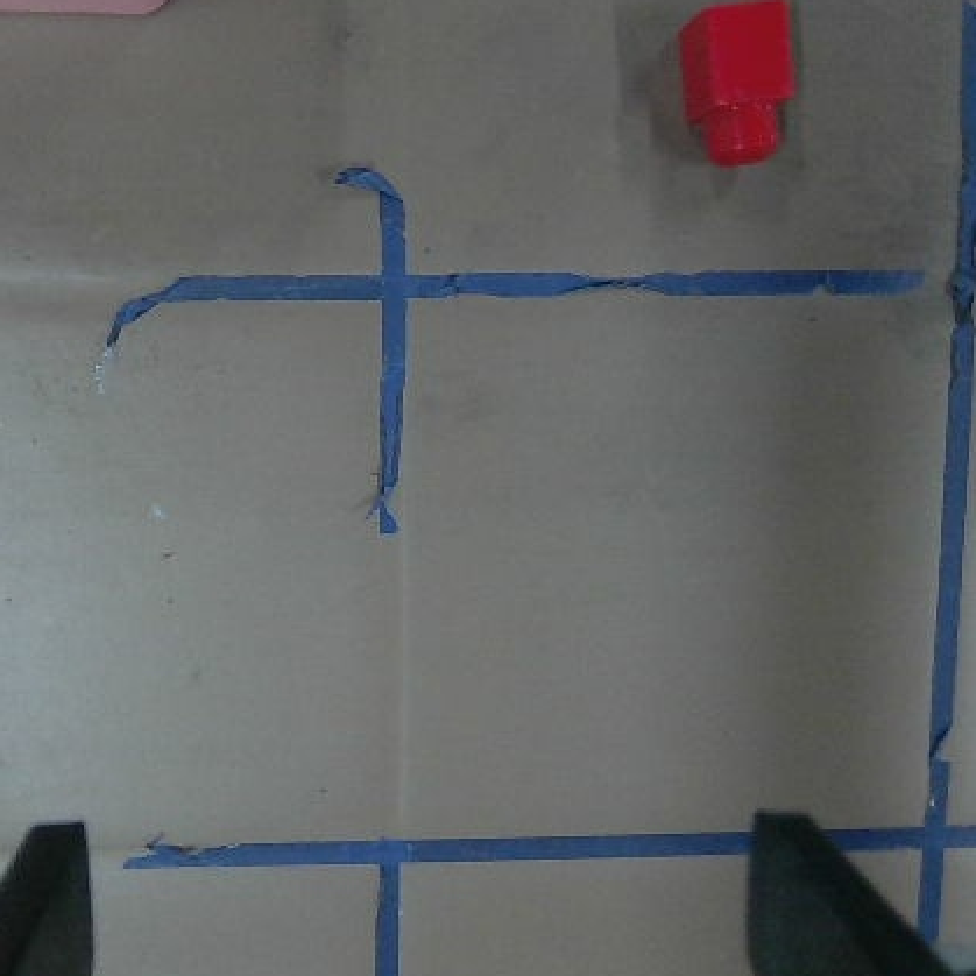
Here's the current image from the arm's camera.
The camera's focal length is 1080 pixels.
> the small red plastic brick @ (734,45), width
about 40 millimetres
